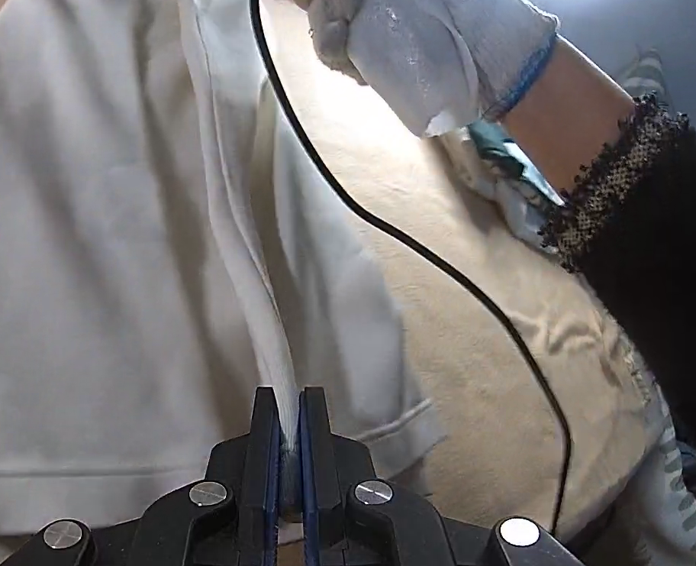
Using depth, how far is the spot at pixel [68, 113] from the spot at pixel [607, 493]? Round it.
41 centimeters.

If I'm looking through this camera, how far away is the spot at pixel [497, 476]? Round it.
21 centimeters.

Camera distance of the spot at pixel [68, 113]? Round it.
15 centimeters.

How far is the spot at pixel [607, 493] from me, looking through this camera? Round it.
29 centimeters.

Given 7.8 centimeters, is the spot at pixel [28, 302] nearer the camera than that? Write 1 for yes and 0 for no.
0

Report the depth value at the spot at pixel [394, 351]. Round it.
19 centimeters.

